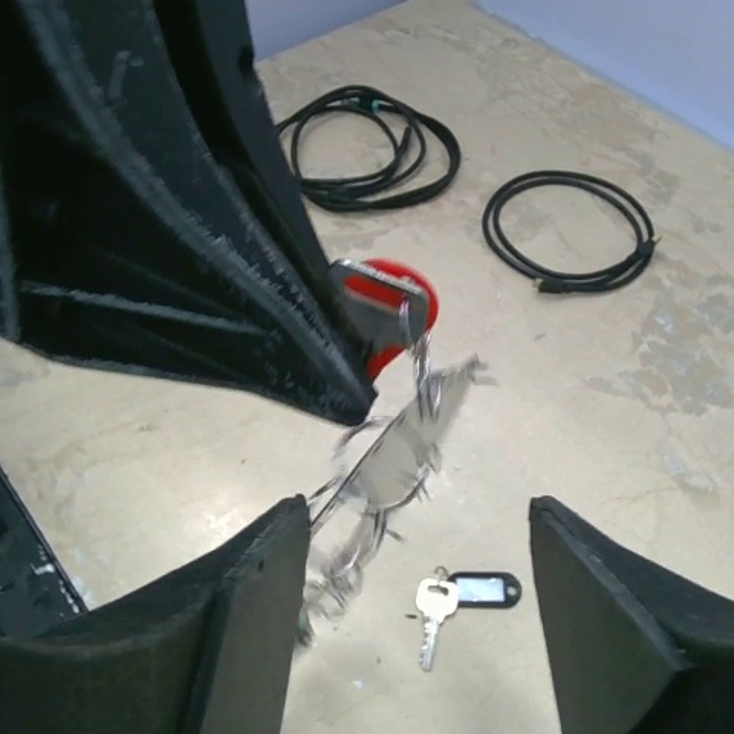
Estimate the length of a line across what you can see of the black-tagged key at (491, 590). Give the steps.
Real size ≈ 3.9 cm
Opposite edges: (459, 590), (520, 590)
Size in the image = 520 − 459 = 61 px
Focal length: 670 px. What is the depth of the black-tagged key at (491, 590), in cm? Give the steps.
Distance from the camera = focal length × real size ÷ size in the image = 670 × 3.9 ÷ 61 = 42.8 cm
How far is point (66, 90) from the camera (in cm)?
9.0
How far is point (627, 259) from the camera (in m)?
0.576
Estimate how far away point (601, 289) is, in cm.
56.8
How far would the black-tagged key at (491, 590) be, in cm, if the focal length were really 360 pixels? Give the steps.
Distance from the camera = focal length × real size ÷ size in the image = 360 × 3.9 ÷ 61 = 23.0 cm
